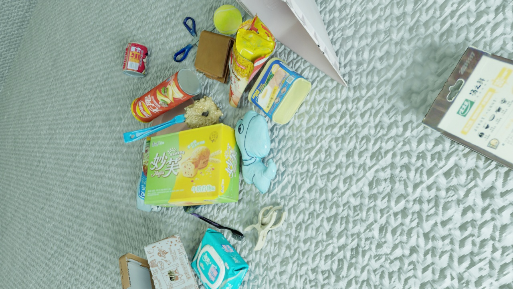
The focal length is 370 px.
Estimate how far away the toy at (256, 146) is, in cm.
72.4
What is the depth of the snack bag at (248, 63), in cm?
73.3
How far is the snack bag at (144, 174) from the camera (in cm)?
94.0
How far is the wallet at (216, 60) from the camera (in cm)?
87.9
